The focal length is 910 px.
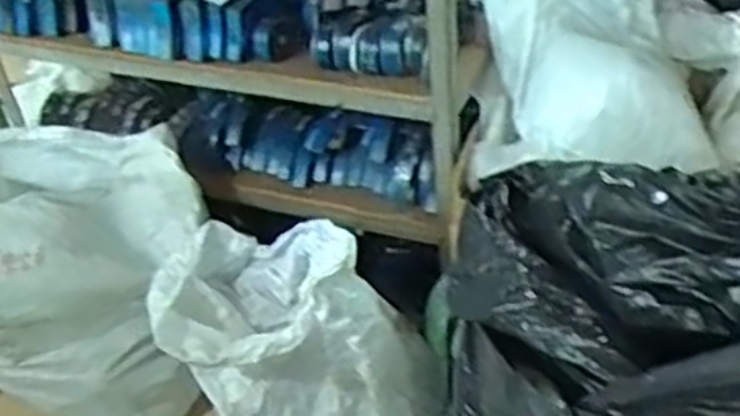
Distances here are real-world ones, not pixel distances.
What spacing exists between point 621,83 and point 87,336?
1.062m

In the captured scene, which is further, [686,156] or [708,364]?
[686,156]

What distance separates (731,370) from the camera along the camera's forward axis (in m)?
0.723

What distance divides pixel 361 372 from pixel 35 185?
70.8 centimetres

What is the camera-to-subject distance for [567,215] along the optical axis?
1052 mm

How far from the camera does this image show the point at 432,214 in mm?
1711

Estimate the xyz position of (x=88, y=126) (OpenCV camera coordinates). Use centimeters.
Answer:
(-57.2, -16.6, 185.0)

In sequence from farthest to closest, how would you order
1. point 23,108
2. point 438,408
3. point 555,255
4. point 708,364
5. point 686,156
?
point 23,108, point 438,408, point 686,156, point 555,255, point 708,364

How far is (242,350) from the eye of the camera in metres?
1.601

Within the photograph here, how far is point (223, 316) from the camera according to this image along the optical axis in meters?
1.711

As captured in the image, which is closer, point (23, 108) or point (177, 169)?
point (177, 169)

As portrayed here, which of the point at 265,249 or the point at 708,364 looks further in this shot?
the point at 265,249

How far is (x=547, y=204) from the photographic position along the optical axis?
1095mm

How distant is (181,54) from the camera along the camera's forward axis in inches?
62.85

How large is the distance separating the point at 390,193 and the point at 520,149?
1.104ft

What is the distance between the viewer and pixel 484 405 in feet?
3.402

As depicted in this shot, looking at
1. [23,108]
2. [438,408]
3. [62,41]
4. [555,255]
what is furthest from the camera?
[23,108]

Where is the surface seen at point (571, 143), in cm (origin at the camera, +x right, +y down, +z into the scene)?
(32.5, -10.3, 148.2)

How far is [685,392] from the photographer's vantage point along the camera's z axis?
76.3cm

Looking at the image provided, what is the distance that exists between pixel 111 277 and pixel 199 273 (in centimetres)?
16.1

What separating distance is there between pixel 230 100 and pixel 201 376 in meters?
0.553

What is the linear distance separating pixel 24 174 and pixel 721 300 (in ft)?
4.186

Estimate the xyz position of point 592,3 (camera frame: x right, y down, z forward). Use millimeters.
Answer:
(410, -377, 1703)
